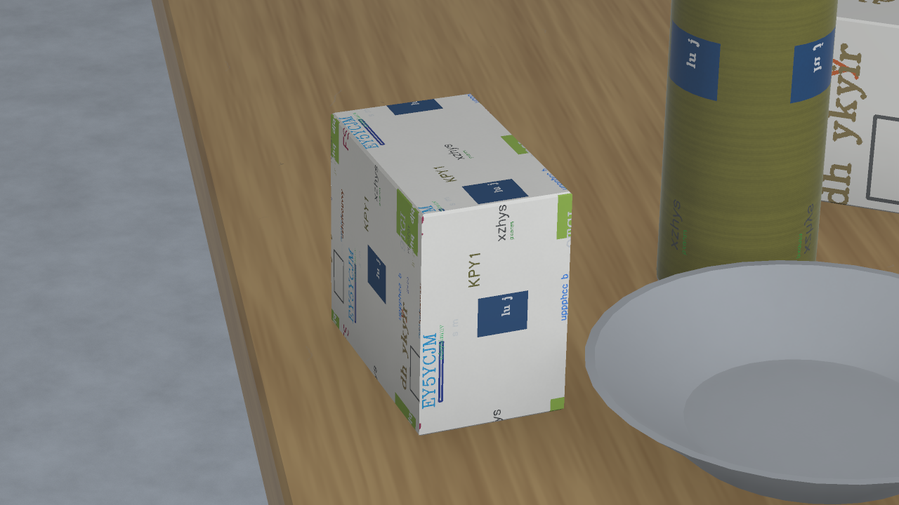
### Report the depth value at the spot at pixel 421,266. Answer in a sentence.
Looking through the camera, the spot at pixel 421,266 is about 80.7 centimetres away.

### How far is the box at 449,261 from the spot at pixel 647,205? Answer in a sentence.
The straight-line distance between the box at 449,261 and the spot at pixel 647,205 is 18.9 centimetres.

### From where this photo was taken, how far away is the box at 449,261? Answer in a sentence.
Measured from the camera, the box at 449,261 is 81.0 centimetres away.

### Can you tell me whether the spot at pixel 631,464 or the spot at pixel 647,205 is closer to the camera? Answer in a sentence.
Between the spot at pixel 631,464 and the spot at pixel 647,205, the one closer to the camera is the spot at pixel 631,464.

### How far away does the spot at pixel 813,272 sit from the point where this was shot? Answer in a sentence.
From the lens, the spot at pixel 813,272 is about 88.8 centimetres away.

### From this vantage point, how far off is the spot at pixel 476,299? Answer in a sentence.
The range from the camera to the spot at pixel 476,299 is 82.0 centimetres.

### What distance is the spot at pixel 780,319 from the camera at? Answer in a sentence.
The range from the camera to the spot at pixel 780,319 is 88.1 centimetres.

